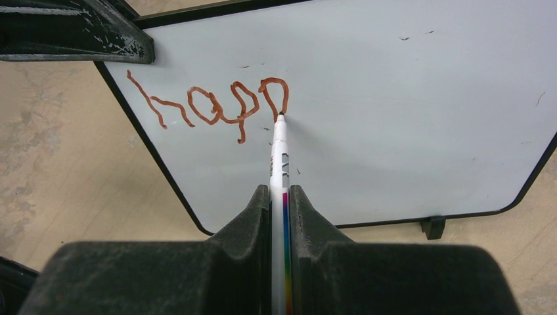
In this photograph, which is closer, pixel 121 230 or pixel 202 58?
pixel 202 58

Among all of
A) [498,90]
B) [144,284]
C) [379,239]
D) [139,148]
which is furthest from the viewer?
[139,148]

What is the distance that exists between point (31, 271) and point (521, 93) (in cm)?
50.4

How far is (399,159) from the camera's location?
22.1 cm

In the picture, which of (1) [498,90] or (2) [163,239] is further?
(2) [163,239]

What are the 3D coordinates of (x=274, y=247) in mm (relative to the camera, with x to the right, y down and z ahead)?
(-3, 29, 99)

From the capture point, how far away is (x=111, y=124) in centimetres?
35.2

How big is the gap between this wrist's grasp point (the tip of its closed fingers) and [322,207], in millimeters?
119

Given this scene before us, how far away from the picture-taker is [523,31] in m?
0.156

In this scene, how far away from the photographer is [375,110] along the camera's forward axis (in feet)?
0.631

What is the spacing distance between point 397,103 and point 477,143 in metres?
0.075

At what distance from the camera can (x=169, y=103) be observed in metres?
0.191

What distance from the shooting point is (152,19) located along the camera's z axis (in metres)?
0.151

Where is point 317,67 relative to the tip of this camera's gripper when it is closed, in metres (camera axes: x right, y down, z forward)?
(0.022, -0.072, 0.023)

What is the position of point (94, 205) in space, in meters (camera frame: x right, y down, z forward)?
(-0.226, 0.052, 0.336)

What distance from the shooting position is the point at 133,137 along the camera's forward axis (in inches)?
13.63

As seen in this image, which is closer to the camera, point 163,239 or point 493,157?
point 493,157

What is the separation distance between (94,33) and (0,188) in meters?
0.343

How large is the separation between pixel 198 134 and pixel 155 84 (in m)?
0.044

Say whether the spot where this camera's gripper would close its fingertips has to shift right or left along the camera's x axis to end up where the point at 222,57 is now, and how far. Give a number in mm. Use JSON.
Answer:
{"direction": "left", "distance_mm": 35}

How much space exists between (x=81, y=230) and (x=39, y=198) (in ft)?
0.240

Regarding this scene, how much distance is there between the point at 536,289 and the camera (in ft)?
0.897

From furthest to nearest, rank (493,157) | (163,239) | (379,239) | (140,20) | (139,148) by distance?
1. (139,148)
2. (163,239)
3. (379,239)
4. (493,157)
5. (140,20)

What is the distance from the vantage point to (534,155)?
216mm

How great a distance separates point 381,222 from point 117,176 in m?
0.304

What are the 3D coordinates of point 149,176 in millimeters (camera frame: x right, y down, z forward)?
(-159, 17, 335)

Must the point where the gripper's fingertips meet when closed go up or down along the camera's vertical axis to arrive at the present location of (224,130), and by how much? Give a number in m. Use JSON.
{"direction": "up", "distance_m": 0.038}
